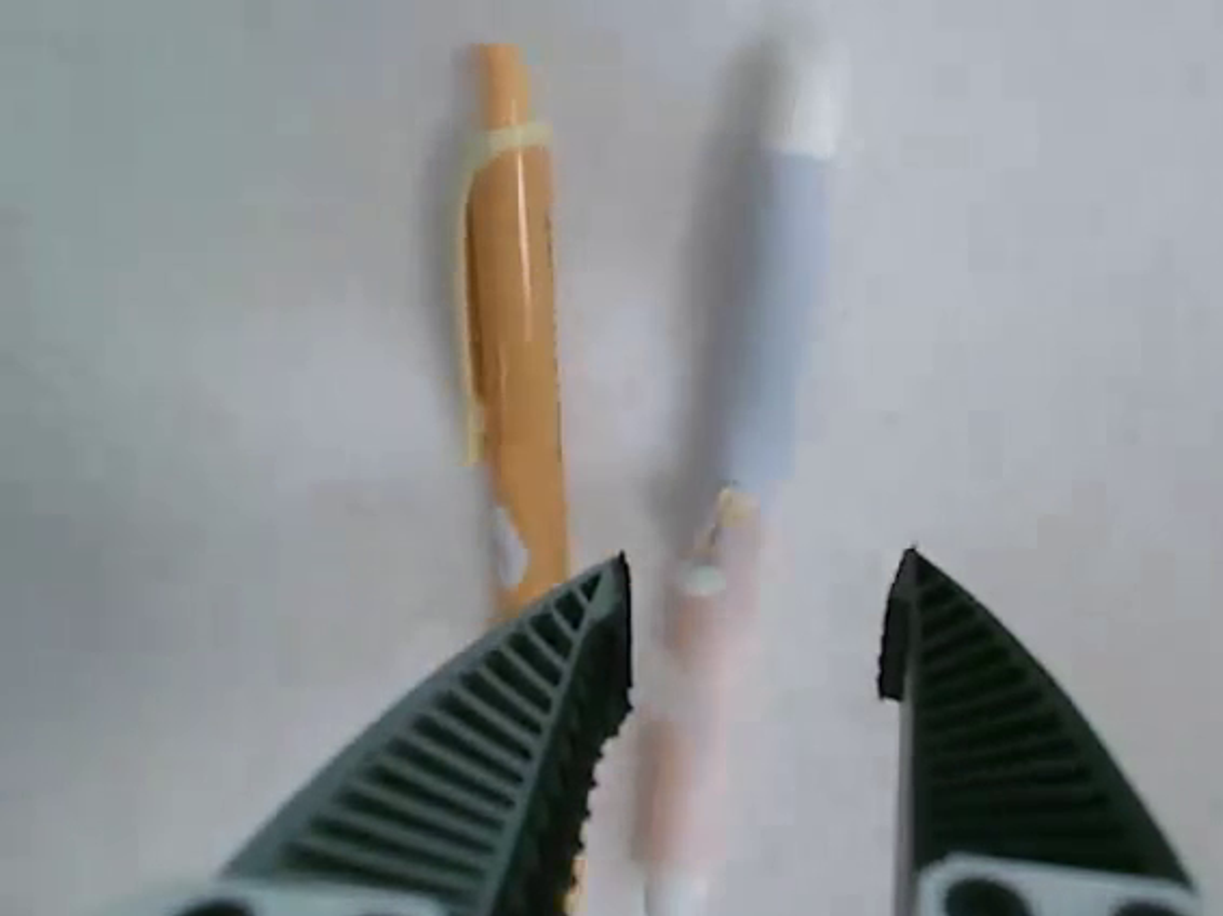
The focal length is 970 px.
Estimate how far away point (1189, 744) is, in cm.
17.8
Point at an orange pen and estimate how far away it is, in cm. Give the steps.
Position in the image: (515, 325)
Endpoints: (457, 333), (556, 328)
Apparent size = √((556 − 457)² + (333 − 328)²) = 99 px
Real size ≈ 1.6 cm
Depth = focal length × real size / apparent size = 970 × 1.6 / 99 = 15.7 cm
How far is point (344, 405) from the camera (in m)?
0.153
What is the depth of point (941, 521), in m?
0.165
